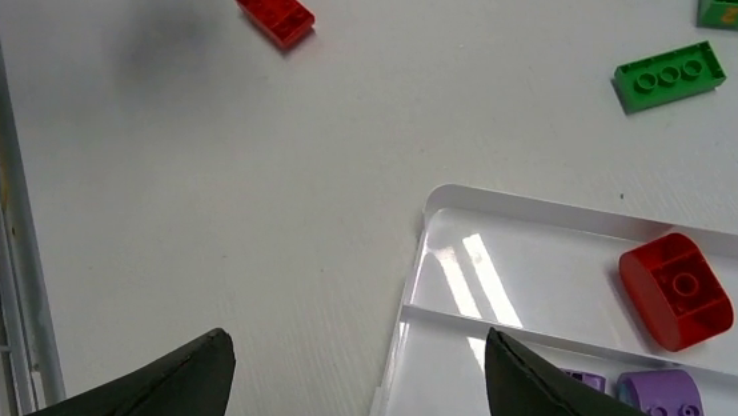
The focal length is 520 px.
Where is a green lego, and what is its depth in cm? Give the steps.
Position in the image: (680, 74)
Edges: (618, 91), (718, 62)
Size in pixels = √((718 − 618)² + (91 − 62)²) = 104 px
Actual size ≈ 6.9 cm
Depth = focal length × actual size ÷ size in pixels = 520 × 6.9 ÷ 104 = 34.5 cm
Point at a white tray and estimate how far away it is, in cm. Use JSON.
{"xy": [517, 264], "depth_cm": 34.2}
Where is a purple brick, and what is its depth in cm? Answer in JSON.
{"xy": [665, 396], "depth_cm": 27.7}
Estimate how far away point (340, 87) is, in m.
0.392
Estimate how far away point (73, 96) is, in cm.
41.9
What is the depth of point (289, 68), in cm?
40.1
